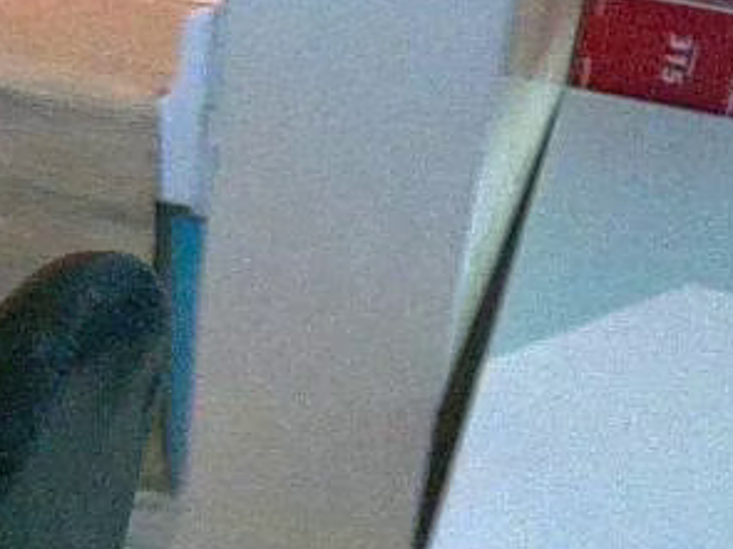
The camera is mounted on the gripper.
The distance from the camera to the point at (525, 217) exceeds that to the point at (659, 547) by 24.3 cm.
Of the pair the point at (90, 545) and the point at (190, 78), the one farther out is the point at (190, 78).
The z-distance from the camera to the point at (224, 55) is 32.3 cm.
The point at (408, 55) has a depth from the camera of 30.4 cm.
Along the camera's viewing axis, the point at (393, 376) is 34.8 cm out.
